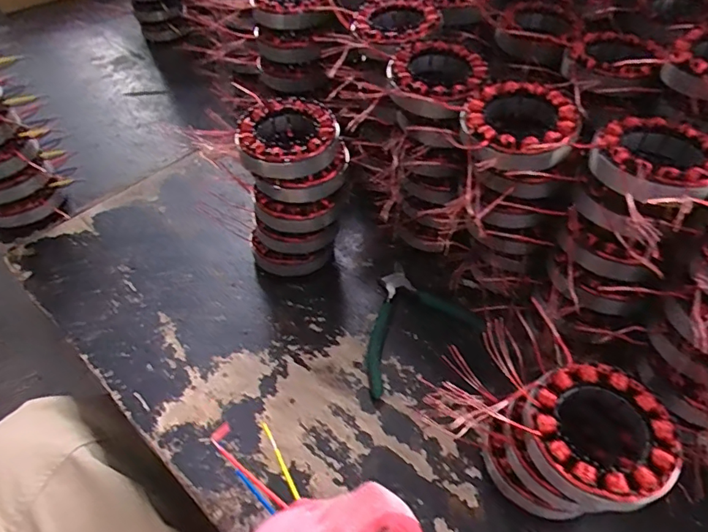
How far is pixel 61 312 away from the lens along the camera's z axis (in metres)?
0.49

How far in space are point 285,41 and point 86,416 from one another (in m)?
0.45

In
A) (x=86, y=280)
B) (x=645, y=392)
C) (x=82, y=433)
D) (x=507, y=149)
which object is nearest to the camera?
(x=645, y=392)

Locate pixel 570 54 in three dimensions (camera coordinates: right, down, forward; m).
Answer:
(0.194, -0.189, 0.439)

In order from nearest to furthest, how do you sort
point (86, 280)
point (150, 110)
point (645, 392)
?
point (645, 392)
point (86, 280)
point (150, 110)

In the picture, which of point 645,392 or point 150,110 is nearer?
point 645,392

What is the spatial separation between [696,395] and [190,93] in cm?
78.5

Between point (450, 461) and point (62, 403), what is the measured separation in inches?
14.22

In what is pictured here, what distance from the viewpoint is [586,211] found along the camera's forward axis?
0.37 m

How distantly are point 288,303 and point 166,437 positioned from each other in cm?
16.3

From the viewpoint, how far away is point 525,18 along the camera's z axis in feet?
1.67

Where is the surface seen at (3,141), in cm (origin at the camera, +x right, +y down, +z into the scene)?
(-37.5, -13.3, 52.4)

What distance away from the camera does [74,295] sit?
1.685 ft

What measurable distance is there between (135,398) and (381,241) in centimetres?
28.6

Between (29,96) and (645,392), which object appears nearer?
(645,392)

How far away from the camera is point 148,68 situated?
841mm

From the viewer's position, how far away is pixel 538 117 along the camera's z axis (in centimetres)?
41.4

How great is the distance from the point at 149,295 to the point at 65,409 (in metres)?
0.13

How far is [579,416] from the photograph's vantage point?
0.36 m

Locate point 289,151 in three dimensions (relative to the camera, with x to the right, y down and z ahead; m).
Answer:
(-0.052, -0.094, 0.400)

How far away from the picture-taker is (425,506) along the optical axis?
0.36 meters

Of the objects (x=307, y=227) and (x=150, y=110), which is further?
(x=150, y=110)

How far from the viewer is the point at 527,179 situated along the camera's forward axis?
378mm
